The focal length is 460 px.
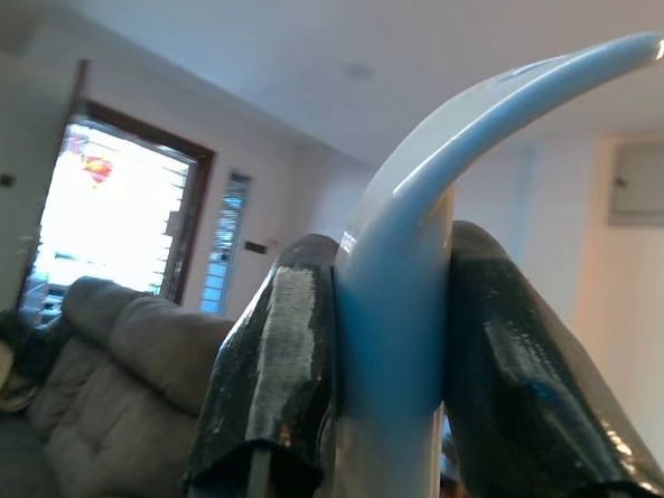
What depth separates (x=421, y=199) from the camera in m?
0.066

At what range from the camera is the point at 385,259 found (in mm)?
69

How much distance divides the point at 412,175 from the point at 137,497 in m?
0.983

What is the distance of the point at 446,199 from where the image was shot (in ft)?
0.226

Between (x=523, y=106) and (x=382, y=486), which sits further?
(x=382, y=486)

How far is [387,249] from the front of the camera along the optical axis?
0.069 metres

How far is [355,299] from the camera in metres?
0.073

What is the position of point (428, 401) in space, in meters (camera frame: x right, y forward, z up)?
(0.017, 0.080, -0.027)

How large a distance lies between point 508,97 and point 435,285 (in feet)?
0.096

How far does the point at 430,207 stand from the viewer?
6.7cm

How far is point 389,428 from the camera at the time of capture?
81mm

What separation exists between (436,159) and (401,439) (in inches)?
1.97

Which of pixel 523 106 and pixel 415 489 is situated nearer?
pixel 523 106

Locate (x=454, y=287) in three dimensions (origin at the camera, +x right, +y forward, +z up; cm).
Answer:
(2.0, 7.5, -0.6)

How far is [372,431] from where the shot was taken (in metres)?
0.081

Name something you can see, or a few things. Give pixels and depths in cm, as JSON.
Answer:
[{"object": "curved dustpan handle", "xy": [400, 266], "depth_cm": 7.0}]
